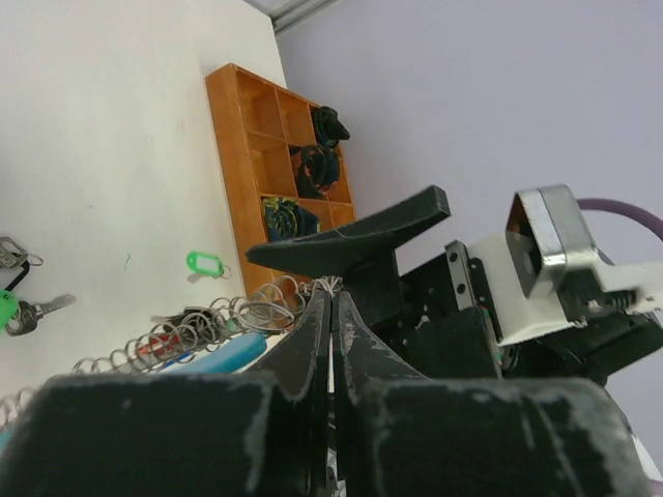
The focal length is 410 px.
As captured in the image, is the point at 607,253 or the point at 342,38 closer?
the point at 607,253

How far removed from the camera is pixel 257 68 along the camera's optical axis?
2.097 feet

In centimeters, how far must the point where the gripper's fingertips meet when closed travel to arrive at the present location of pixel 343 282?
12.6

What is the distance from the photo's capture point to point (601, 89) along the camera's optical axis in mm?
544

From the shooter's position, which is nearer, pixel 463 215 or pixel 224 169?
pixel 224 169

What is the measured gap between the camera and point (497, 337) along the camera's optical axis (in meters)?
0.20

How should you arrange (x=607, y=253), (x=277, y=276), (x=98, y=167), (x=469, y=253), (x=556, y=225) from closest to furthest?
(x=556, y=225), (x=469, y=253), (x=98, y=167), (x=277, y=276), (x=607, y=253)

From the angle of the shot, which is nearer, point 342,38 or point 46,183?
point 46,183

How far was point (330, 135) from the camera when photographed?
658mm

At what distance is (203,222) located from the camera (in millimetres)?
477

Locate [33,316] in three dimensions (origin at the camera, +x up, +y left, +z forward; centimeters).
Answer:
(-5.2, 23.3, 30.6)

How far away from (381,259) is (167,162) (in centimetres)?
30.9

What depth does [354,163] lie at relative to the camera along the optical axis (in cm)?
72.9

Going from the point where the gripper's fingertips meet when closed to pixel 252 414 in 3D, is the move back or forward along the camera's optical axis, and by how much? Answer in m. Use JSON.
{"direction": "back", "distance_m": 0.117}

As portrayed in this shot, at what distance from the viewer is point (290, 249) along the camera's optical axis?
0.24 meters

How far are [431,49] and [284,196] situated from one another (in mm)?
342

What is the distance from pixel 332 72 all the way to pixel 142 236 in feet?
1.59

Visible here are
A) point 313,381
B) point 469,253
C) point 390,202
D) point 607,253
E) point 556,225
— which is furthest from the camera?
point 390,202

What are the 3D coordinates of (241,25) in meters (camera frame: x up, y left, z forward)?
(0.349, 0.150, 0.628)

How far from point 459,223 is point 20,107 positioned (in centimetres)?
56.6

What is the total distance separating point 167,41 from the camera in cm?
48.6

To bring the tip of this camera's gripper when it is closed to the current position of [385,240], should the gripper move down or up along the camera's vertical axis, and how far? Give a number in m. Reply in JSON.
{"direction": "up", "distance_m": 0.023}

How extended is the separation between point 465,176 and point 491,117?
0.313ft

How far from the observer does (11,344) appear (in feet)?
0.96

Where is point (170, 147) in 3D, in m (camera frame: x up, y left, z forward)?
(0.114, 0.191, 0.458)

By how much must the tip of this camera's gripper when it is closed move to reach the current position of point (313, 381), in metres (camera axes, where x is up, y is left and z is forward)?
(-0.005, 0.002, -0.077)

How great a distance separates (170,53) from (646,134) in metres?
0.62
